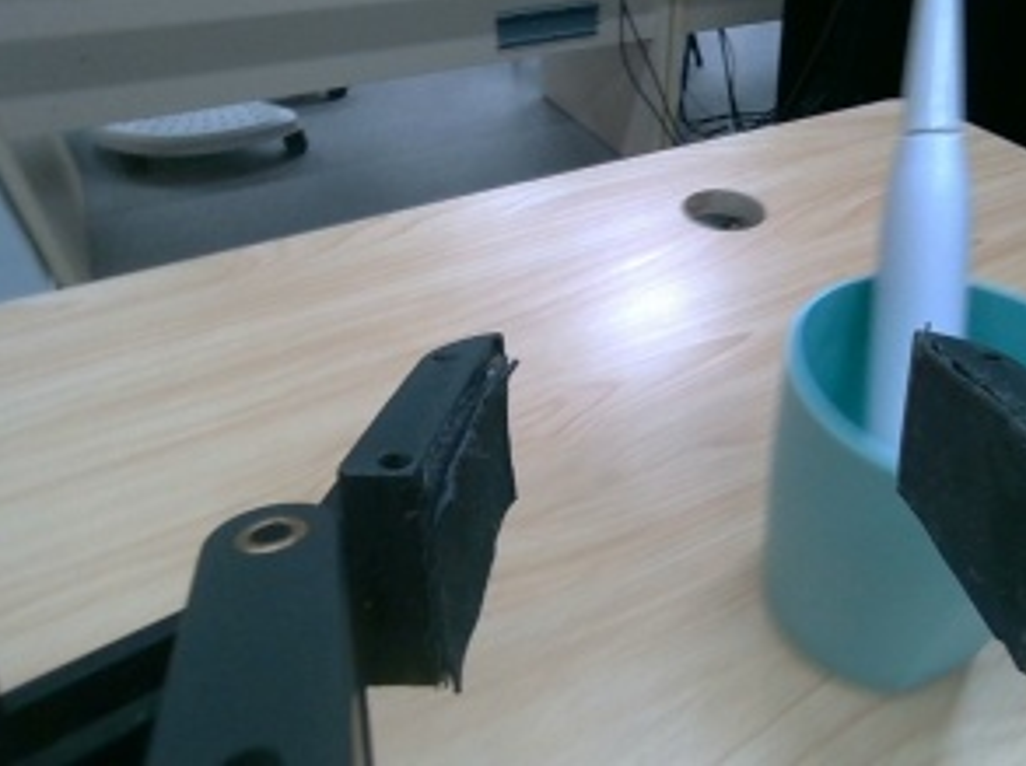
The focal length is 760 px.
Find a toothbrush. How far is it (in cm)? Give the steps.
Location: (929, 197)
Edges: (890, 183), (967, 191)
Size in pixels = sqrt((967 - 890)^2 + (191 - 183)^2) = 77 px
Actual size: about 2.0 cm
Distance = focal length * actual size / size in pixels = 760 * 2.0 / 77 = 19.7 cm
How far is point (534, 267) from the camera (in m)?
0.400
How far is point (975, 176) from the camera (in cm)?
50.4
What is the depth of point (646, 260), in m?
0.410
